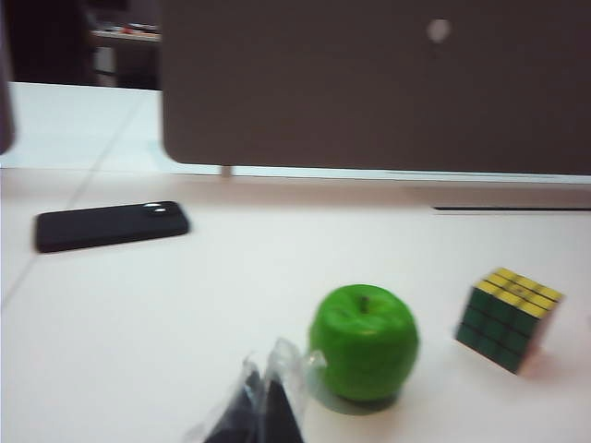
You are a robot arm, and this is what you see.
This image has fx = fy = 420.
Prompt: Would an on-camera flash light the apple less strongly than the black phone?
Response: No

Prompt: If a spotlight sweeping sideways lit the apple first and then the cube seen at [510, 308], which way was it moving, right or left?
Response: Right

Prompt: Sweeping your gaze from the left side of the picture, which of the black phone or the cube seen at [510, 308] would you notice later?
Response: The cube

Prompt: To help someone find the black phone, should I tell them to look right of the apple in the image?
Response: No

Prompt: To make 'the black phone is ___ the camera than the apple' true, which would you put in the blank, farther from or closer to?
Response: Farther from

Prompt: Treating the image as a 2D array with row 0 at the bottom, is the black phone in a higher-numbered row than the apple?
Response: Yes

